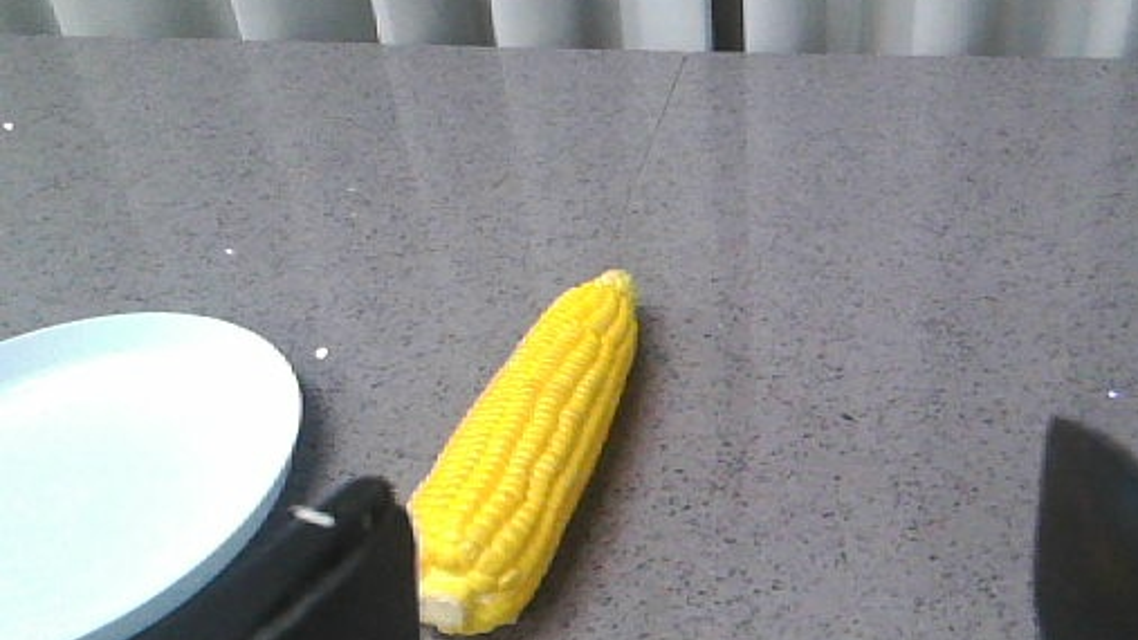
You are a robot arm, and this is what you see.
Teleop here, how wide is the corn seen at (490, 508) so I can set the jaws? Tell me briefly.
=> Best guess: 1.9 inches.
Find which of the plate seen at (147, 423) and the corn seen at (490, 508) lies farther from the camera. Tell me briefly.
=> The plate sits farther back.
